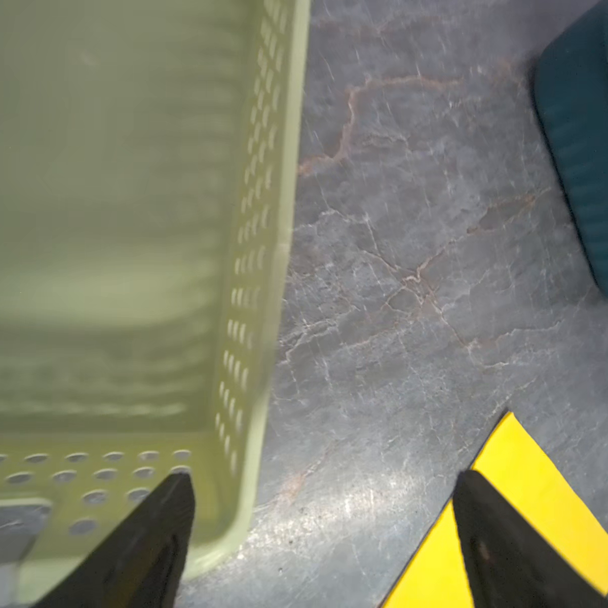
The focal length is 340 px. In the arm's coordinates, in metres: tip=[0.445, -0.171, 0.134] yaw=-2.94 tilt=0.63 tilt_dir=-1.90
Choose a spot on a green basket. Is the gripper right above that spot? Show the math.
Green basket: pixel (63, 148)
Spot straight below the gripper: (248, 406)
Gap right in the image: about -0.092 m
Gap up in the image: about 0.125 m
Image right, in the arm's axes = (cos(yaw), sin(yaw)) = (cos(-2.94), sin(-2.94)) = (-0.980, -0.200)
Image up, in the arm's axes = (-sin(yaw), cos(yaw)) = (0.200, -0.980)
Move = gap right * image right + gap up * image up = -0.092 * (-0.980, -0.200) + 0.125 * (0.200, -0.980) = (0.115, -0.104) m
Goal = tip + move = (0.445, -0.171) + (0.115, -0.104) = (0.560, -0.275) m
Length of the move = sqrt(0.115^2 + (-0.104)^2) = 0.155 m
Lined up (within 0.02 m)? 0.155 >= 0.02, so no
